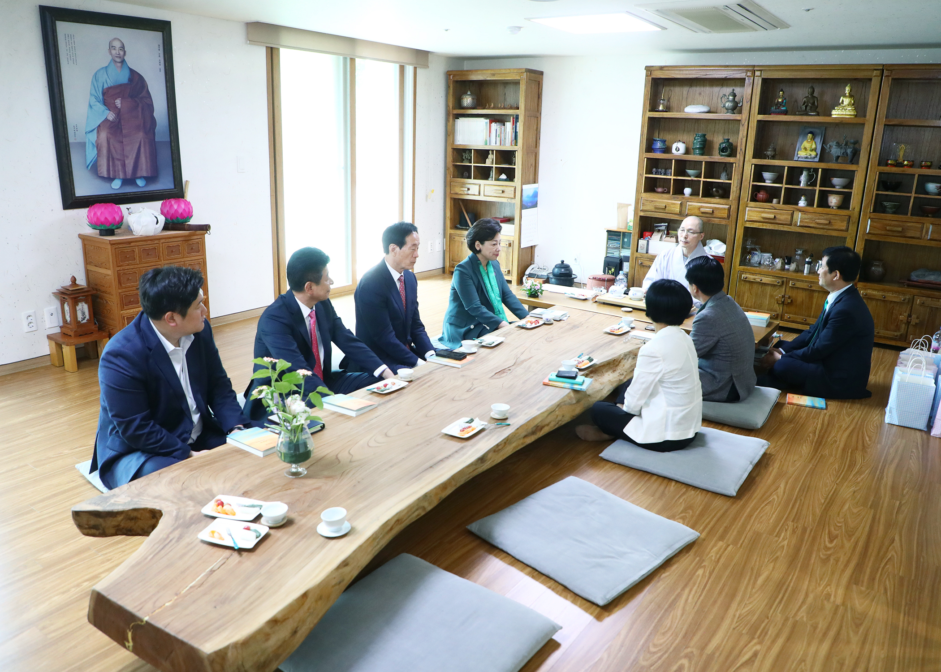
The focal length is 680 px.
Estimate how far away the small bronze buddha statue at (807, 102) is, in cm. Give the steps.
Opposite edges: (813, 86), (798, 115)
Actual span ≈ 28.6 cm
Apparent span = √((813 − 798)² + (115 − 86)²) = 33 px
Distance from the camera = focal length × actual span / apparent span = 680 × 28.6 / 33 = 589.3 cm
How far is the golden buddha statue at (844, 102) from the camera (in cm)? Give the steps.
Opposite edges: (847, 84), (847, 117)
Actual span ≈ 28.0 cm
Apparent span = 117 − 84 = 33 px
Distance from the camera = focal length × actual span / apparent span = 680 × 28.0 / 33 = 577.0 cm
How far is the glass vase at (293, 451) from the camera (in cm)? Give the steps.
Opposite edges: (301, 426), (301, 476)
Actual span ≈ 16.9 cm
Apparent span = 476 − 426 = 50 px
Distance from the camera = focal length × actual span / apparent span = 680 × 16.9 / 50 = 229.8 cm
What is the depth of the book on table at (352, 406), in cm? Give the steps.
Opposite edges: (322, 397), (369, 409)
Actual span ≈ 20.3 cm
Apparent span = √((369 − 322)² + (409 − 397)²) = 49 px
Distance from the camera = focal length × actual span / apparent span = 680 × 20.3 / 49 = 281.7 cm
